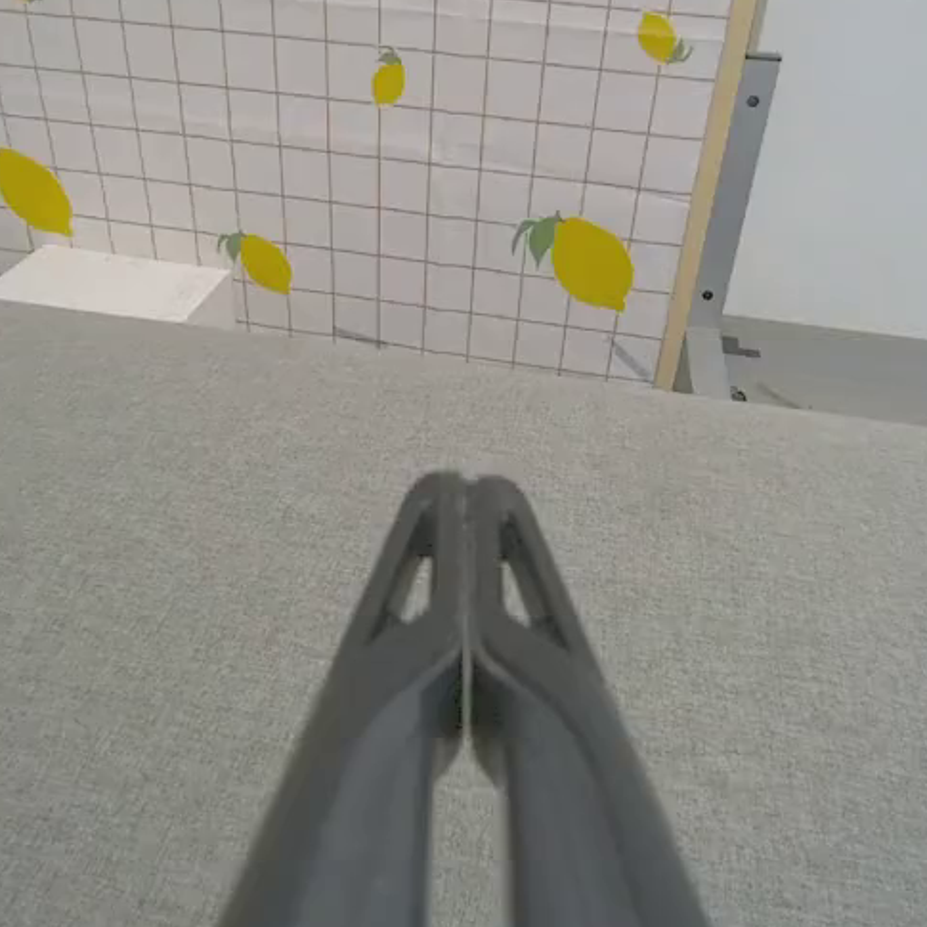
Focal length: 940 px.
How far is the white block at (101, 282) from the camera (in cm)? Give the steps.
Physical span ~ 23.9 cm
Edges: (7, 270), (231, 300)
Span in pixels = sqrt((231 - 7)**2 + (300 - 270)**2) = 226 px
Distance from the camera = focal length * physical span / span in pixels = 940 * 23.9 / 226 = 99.4 cm
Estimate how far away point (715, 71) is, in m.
0.779
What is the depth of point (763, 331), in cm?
107.5
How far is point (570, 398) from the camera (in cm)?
41.1
